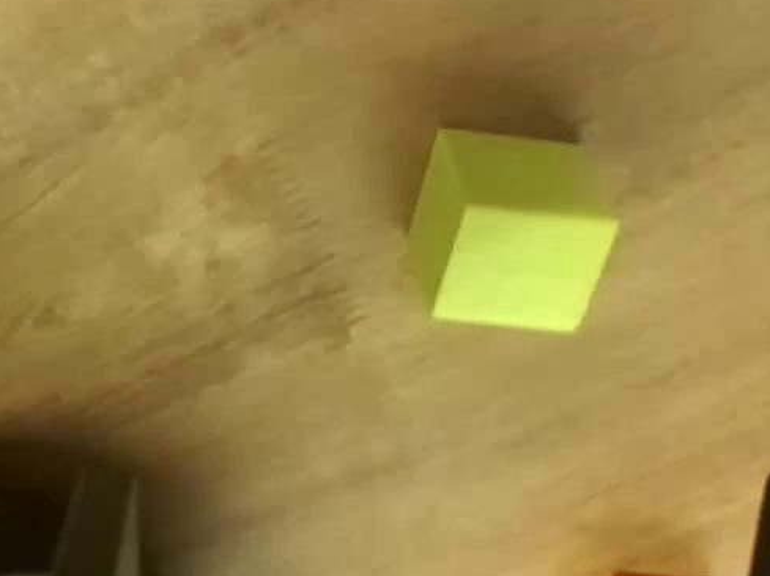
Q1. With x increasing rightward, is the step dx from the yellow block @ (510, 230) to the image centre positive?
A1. no

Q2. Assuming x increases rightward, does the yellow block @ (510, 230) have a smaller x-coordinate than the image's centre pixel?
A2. no

